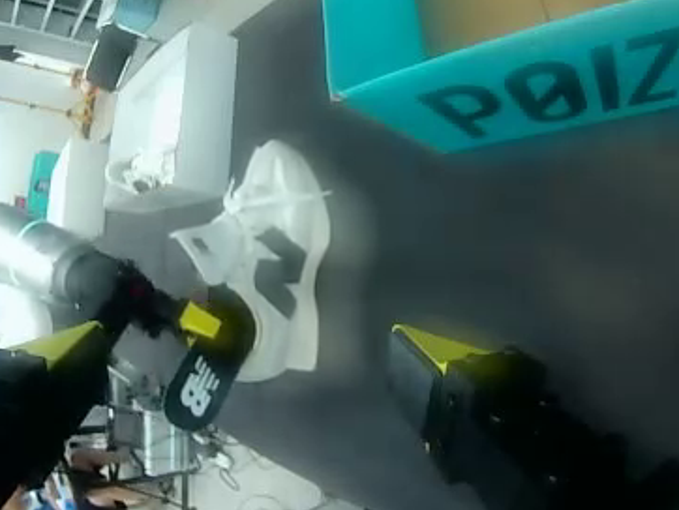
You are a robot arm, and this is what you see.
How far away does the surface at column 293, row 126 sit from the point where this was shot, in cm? 50.7 cm, roughly.
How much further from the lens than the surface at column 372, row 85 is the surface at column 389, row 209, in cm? About 18.2 cm further away.
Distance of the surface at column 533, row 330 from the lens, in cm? Approximately 30.4 cm.
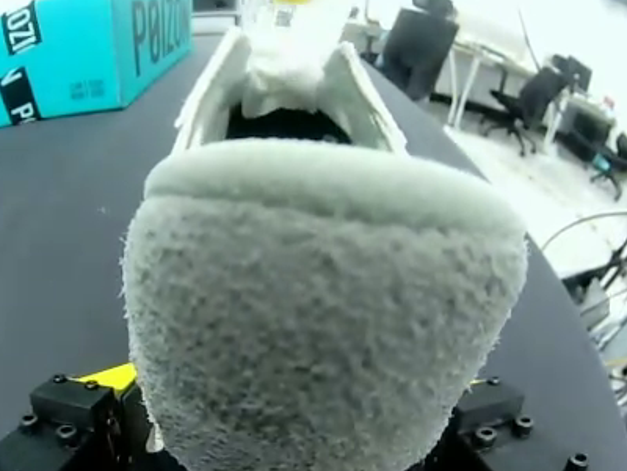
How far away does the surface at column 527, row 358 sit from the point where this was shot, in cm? 14.8 cm, roughly.
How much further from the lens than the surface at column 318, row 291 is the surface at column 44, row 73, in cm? About 21.1 cm further away.
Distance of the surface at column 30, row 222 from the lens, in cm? Approximately 16.8 cm.
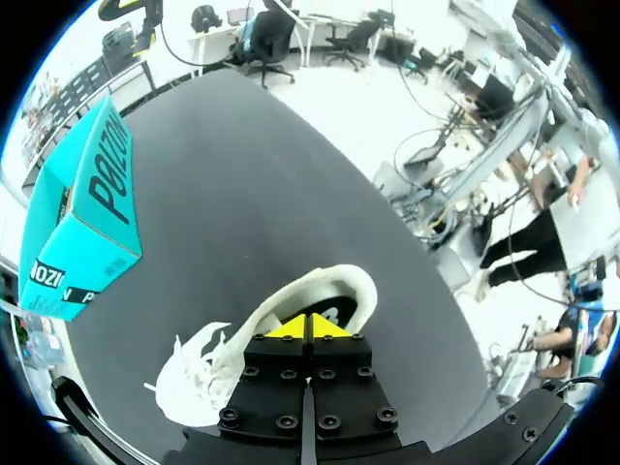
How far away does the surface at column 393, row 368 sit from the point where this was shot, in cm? 22.4 cm, roughly.
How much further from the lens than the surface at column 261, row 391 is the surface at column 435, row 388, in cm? About 15.3 cm further away.
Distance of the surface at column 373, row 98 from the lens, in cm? Approximately 184.5 cm.
